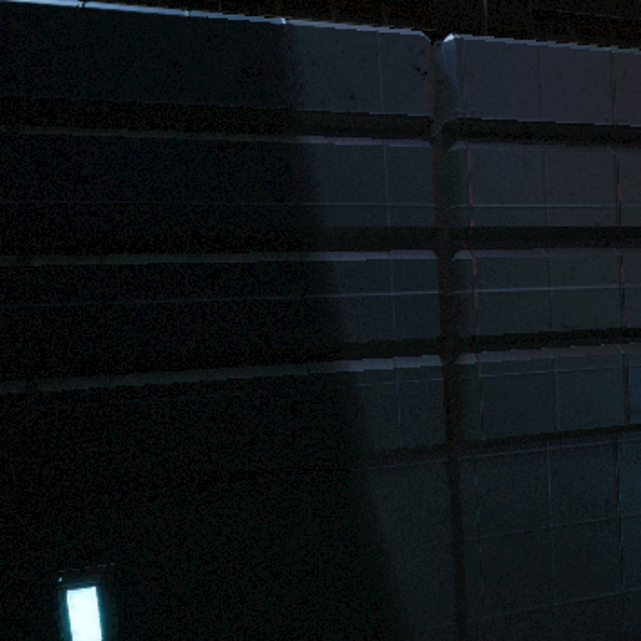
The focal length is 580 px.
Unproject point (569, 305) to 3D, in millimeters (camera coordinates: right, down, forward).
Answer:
(2307, -143, 5105)

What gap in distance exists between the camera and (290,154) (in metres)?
4.84

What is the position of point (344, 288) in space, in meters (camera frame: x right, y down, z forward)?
(0.23, -0.26, 4.84)

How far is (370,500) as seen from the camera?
497 centimetres

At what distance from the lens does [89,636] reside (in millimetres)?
4531

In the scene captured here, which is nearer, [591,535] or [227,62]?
[227,62]

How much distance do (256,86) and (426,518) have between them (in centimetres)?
391

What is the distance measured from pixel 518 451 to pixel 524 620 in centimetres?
160

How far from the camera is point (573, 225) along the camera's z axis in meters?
5.15

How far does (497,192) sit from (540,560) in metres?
3.45

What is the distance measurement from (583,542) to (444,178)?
371cm

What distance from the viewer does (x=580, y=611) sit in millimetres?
5172

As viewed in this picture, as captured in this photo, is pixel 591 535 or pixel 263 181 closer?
pixel 263 181

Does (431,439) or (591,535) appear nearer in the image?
(431,439)

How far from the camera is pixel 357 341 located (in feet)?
15.8

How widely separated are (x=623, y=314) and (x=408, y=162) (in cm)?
246

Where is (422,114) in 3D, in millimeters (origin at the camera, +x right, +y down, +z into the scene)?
(908, -1747, 5016)

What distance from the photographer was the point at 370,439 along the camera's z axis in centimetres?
479

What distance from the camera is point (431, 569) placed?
5007 mm

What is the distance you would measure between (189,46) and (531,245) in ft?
10.9

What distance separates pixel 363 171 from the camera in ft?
16.1
